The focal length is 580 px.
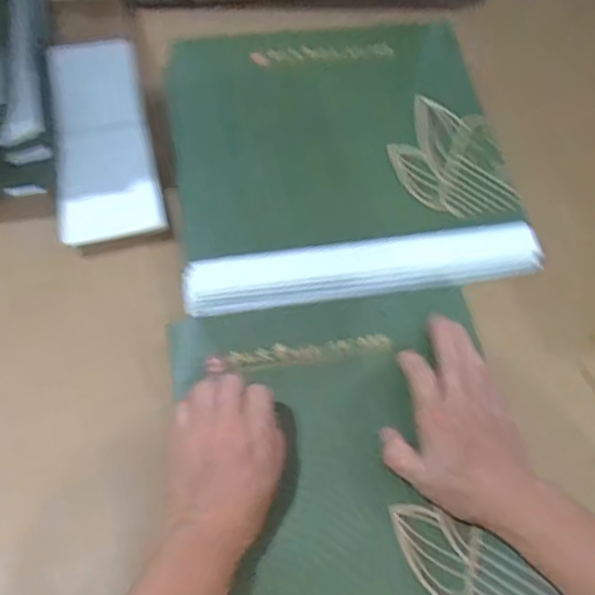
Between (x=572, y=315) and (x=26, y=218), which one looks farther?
(x=572, y=315)

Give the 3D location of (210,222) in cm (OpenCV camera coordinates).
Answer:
(-8.8, -7.6, 59.0)

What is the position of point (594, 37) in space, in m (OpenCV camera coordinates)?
(0.410, -0.359, 0.806)

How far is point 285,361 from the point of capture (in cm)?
50.3

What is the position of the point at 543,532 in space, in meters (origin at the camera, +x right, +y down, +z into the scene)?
(0.162, 0.154, 0.384)

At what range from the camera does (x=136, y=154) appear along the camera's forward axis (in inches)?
23.54

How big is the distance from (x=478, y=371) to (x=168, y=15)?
0.584 meters

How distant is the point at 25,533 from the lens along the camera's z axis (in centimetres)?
43.0

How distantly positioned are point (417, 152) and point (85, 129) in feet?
1.139

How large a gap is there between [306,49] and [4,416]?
1.556ft

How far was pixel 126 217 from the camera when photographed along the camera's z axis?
0.560 metres

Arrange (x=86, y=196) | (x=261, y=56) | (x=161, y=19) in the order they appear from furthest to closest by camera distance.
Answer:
(x=161, y=19) → (x=261, y=56) → (x=86, y=196)

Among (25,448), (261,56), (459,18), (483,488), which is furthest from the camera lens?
(459,18)

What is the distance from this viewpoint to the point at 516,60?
2.782ft

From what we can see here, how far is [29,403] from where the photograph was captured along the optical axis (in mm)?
490

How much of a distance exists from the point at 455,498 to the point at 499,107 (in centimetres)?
64.0

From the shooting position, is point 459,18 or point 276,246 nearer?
point 276,246

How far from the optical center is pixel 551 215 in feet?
2.682

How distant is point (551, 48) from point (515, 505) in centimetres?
69.0

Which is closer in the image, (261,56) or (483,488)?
(483,488)

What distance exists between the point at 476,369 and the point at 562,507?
0.389 ft

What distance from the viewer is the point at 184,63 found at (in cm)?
62.0

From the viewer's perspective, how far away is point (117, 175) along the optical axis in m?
0.584
